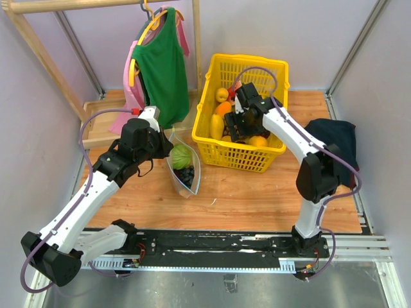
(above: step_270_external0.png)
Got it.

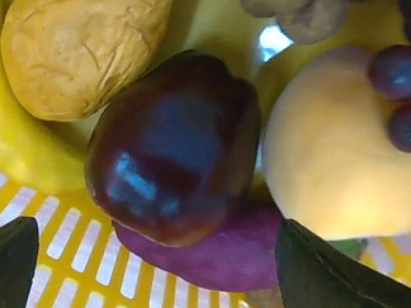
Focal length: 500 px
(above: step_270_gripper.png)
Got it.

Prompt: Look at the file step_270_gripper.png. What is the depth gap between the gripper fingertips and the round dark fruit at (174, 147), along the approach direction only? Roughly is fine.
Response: 2 inches.

